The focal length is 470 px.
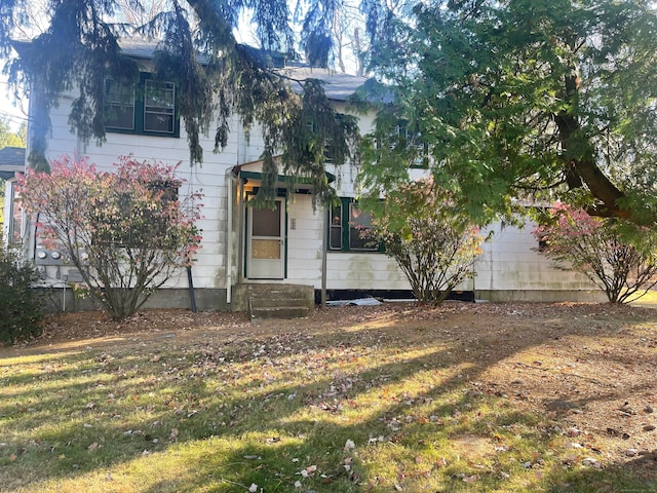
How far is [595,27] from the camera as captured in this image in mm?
5082

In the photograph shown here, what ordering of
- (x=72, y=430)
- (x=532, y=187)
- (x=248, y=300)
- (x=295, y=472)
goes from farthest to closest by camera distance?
1. (x=248, y=300)
2. (x=532, y=187)
3. (x=72, y=430)
4. (x=295, y=472)

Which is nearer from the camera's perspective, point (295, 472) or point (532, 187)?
point (295, 472)

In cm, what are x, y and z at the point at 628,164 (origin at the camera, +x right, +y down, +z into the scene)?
(386, -105, 609)

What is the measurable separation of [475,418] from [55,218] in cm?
783

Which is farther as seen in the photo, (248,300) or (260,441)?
(248,300)

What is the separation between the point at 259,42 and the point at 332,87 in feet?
21.0

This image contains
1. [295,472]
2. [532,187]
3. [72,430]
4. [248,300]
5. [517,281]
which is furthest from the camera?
[517,281]

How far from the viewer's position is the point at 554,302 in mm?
13781

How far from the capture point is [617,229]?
6.26 meters

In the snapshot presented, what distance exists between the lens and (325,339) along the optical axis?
7.27 m

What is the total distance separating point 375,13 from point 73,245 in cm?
681

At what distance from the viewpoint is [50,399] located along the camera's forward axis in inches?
187

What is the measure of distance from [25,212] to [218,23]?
613 centimetres

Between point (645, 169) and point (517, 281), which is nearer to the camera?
point (645, 169)

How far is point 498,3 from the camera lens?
5762mm

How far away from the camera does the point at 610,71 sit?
5234mm

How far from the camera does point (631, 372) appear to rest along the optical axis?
580 cm

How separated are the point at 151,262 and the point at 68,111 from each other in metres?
3.97

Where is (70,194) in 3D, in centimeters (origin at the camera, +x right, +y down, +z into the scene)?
(-460, -92, 844)

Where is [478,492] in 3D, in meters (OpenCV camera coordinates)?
(0.97, 1.58, 3.04)

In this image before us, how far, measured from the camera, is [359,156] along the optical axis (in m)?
6.77

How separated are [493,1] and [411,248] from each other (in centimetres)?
567
